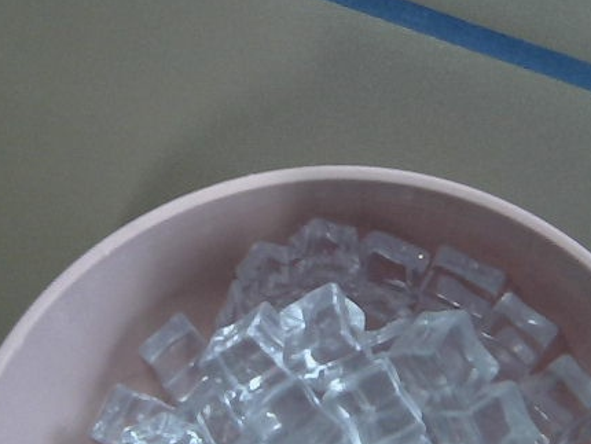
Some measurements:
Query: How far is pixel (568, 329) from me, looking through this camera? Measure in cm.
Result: 19.1 cm or so.
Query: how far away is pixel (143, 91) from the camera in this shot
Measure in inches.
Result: Maybe 10.1 in.
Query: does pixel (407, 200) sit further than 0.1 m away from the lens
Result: yes
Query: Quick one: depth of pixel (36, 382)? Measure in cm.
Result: Approximately 17.7 cm.
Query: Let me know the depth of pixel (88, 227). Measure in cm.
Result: 25.6 cm from the camera.
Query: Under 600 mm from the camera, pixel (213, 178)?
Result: yes
